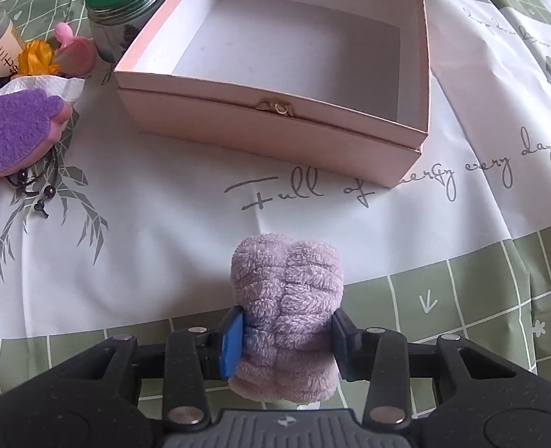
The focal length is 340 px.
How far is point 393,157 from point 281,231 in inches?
3.43

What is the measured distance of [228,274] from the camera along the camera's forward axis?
215 millimetres

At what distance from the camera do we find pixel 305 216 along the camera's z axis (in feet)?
0.748

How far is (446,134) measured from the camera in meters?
0.252

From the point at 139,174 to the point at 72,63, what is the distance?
0.178 metres

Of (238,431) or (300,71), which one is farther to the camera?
(300,71)

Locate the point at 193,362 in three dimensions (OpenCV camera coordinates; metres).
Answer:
(-0.020, 0.033, 0.076)

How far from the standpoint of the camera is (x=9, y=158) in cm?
20.4

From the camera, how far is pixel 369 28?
0.298 meters

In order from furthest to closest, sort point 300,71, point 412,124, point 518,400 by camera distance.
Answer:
1. point 300,71
2. point 412,124
3. point 518,400

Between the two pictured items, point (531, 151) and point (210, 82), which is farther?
point (531, 151)

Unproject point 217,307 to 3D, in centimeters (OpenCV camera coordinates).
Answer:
(-3.6, 5.2, 20.8)

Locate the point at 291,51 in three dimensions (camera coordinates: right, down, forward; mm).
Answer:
(14, -156, 281)

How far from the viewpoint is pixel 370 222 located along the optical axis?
22.9 cm

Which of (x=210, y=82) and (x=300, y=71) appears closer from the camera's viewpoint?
(x=210, y=82)

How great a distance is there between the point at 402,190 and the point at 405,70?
0.356 ft

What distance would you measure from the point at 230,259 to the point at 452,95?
0.791ft

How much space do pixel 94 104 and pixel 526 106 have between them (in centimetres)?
39.3

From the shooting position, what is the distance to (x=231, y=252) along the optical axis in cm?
21.9

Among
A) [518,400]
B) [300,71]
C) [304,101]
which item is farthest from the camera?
[300,71]

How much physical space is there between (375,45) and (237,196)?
0.206m

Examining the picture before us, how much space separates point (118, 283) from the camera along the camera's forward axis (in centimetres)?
21.3

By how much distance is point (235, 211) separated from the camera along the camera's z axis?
228 mm
